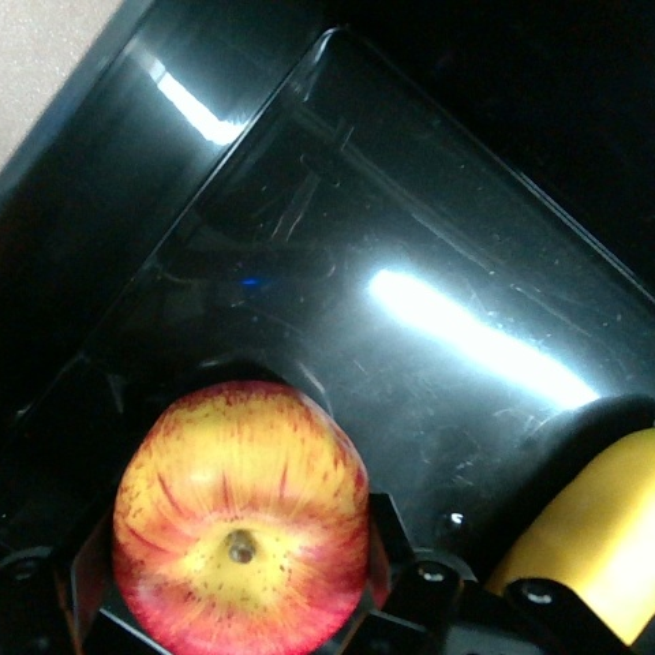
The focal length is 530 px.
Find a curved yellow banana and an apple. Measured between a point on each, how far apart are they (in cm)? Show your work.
Curved yellow banana: pixel (621, 535), depth: about 16.2 cm
Apple: pixel (239, 553), depth: about 13.0 cm
Difference in the image plane: about 11.6 cm
Depth difference = 16.2 - 13.0 = 3.2 cm
Distance = sqrt(difference in the image plane^2 + depth difference^2) = sqrt(11.6^2 + 3.2^2) = 12.0 cm
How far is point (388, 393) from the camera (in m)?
0.189
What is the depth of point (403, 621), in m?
0.090
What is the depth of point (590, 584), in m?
0.162
